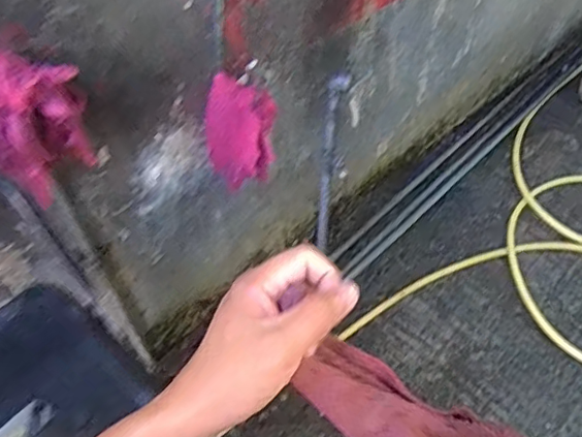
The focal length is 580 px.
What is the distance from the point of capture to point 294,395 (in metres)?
1.428

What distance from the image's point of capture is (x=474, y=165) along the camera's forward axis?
1.876m

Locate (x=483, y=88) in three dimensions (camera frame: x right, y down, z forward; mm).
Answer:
(642, -434, 1949)

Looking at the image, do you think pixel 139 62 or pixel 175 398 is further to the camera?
pixel 139 62

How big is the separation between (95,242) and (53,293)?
302mm

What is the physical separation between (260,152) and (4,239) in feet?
1.445

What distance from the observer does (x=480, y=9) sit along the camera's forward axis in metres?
1.595

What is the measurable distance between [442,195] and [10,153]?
136.4 cm

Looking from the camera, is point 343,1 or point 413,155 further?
point 413,155

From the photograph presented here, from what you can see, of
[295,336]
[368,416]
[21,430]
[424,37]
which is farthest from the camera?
[424,37]

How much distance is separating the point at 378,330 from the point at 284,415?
34.4 centimetres

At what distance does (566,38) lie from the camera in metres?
2.179

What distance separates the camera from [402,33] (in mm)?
1370

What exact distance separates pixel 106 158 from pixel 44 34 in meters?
0.249

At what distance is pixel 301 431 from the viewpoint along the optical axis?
138.3cm

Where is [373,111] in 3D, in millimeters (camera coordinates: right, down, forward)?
(209, -274, 1484)

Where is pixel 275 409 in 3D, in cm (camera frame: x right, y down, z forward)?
(-4.0, 46.6, 140.2)

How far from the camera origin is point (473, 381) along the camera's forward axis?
1.488m

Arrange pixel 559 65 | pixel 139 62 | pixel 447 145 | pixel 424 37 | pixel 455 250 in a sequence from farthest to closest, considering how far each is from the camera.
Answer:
pixel 559 65, pixel 447 145, pixel 455 250, pixel 424 37, pixel 139 62

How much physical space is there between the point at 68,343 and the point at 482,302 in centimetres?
122.3

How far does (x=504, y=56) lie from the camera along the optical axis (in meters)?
1.917

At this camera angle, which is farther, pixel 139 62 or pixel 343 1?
pixel 343 1

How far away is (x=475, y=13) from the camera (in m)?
1.588
